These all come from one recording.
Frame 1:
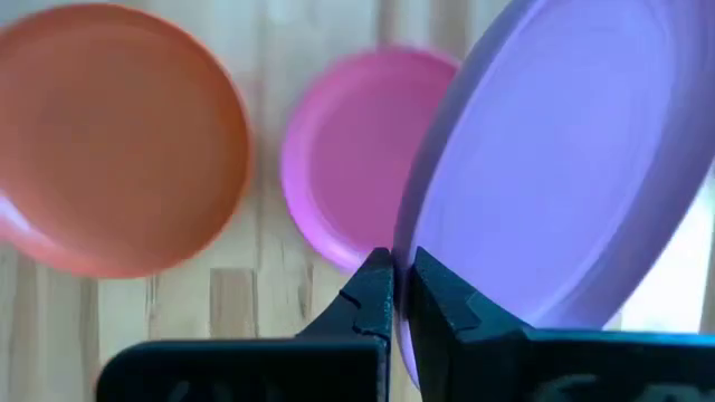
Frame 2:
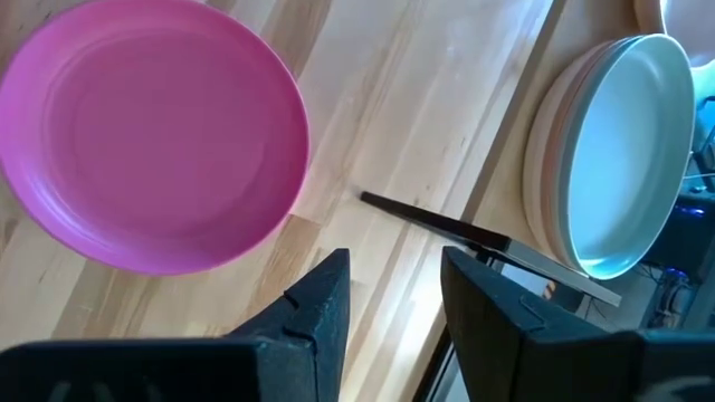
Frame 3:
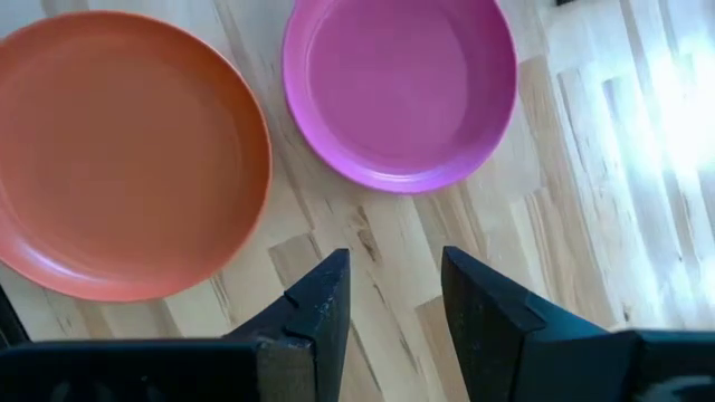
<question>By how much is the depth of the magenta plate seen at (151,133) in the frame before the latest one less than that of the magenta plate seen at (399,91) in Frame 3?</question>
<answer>0.045 metres</answer>
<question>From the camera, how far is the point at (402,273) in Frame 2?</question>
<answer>0.434 metres</answer>
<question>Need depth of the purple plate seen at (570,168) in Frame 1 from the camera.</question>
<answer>0.159 metres</answer>
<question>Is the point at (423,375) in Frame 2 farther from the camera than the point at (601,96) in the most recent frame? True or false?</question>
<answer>True</answer>
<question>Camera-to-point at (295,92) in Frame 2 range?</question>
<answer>0.295 metres</answer>
